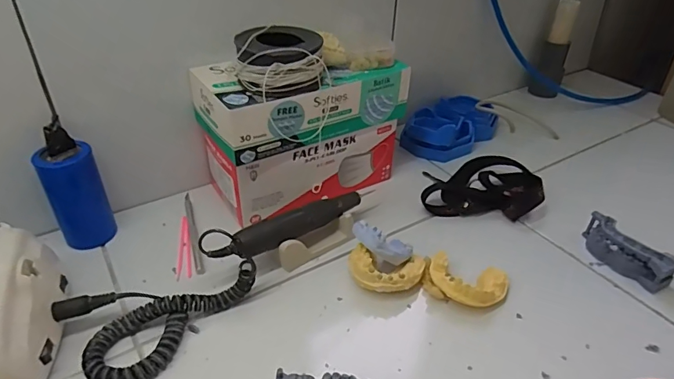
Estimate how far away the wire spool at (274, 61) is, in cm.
43.3
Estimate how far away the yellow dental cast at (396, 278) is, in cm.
42.7
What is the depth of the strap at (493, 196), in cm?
55.0
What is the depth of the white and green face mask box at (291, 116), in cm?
49.5
